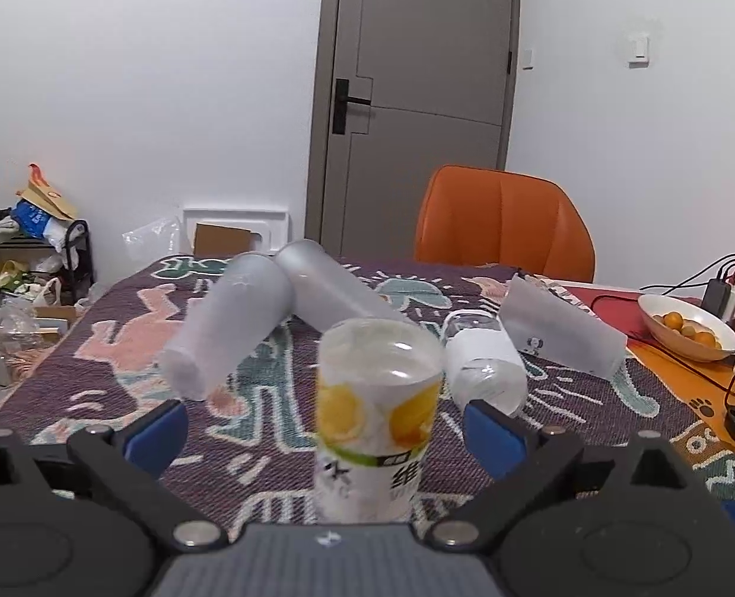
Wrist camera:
<question>I need to know if the orange chair near (504, 224) is closer than 45 cm to the camera.</question>
<answer>no</answer>
<question>Calculate the distance from the lemon label near (372, 420) to the spot at pixel (138, 58). (Unit: centimetres) Round it. Leave out the unit.</question>
<answer>183</answer>
<question>The spot at pixel (627, 496) and the patterned cloth near (107, 354): which one is nearer to the camera?</question>
<answer>spot at pixel (627, 496)</answer>
<question>How far away does the lemon label near (372, 420) sit from the point where this was shot? (Unit: centimetres) Round it. Leave out the unit.</question>
<answer>18</answer>
<question>Work out how far the spot at pixel (138, 58) is from the camera's viewpoint. (Unit: centimetres) Round it. Leave out the unit.</question>
<answer>141</answer>
<question>The spot at pixel (387, 25) — depth? (Unit: centimetres) Round it. Leave out the unit.</question>
<answer>154</answer>
